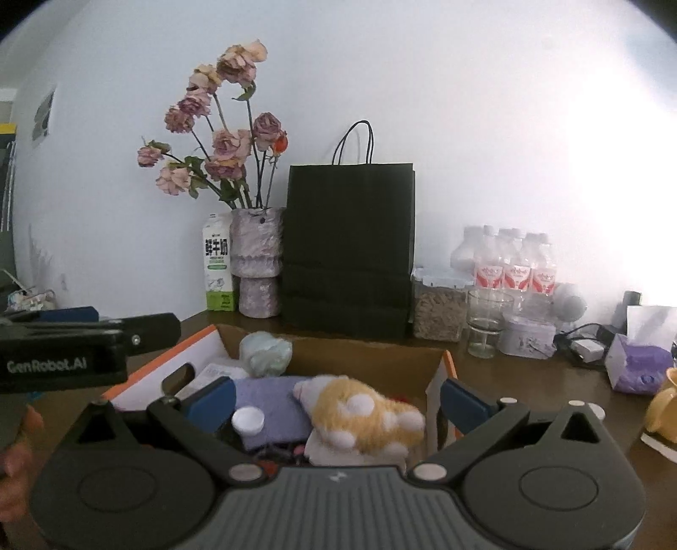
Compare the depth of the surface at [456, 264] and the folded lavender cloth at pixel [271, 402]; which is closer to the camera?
the folded lavender cloth at pixel [271, 402]
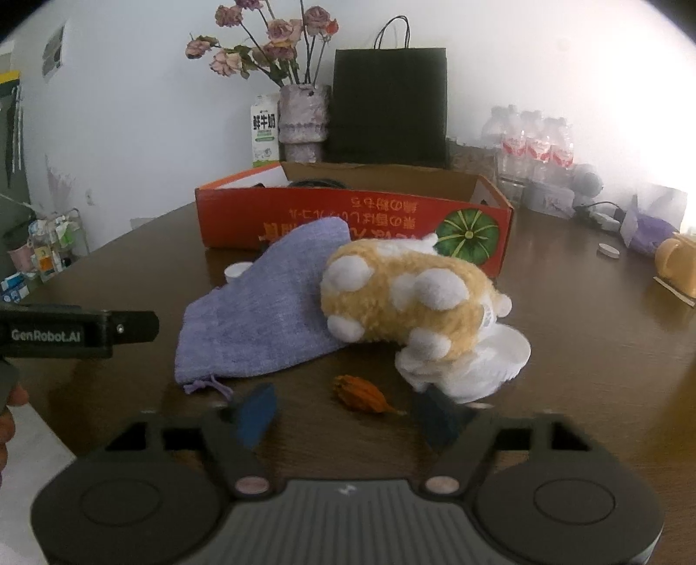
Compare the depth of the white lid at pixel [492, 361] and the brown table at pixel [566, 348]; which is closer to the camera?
the white lid
